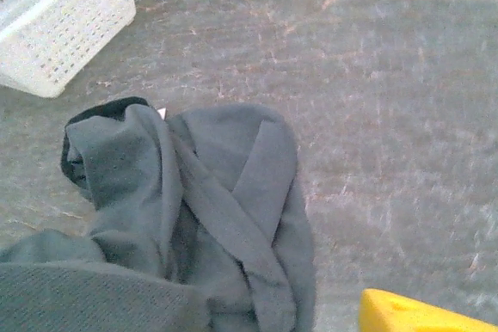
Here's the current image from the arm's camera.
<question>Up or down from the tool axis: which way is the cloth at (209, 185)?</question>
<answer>Down.</answer>
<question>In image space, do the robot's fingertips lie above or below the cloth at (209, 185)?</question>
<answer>Below.</answer>
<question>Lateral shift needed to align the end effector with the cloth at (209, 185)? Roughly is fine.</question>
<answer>Left: 63 mm.</answer>
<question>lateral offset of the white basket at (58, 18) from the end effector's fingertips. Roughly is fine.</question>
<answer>Left: 253 mm.</answer>
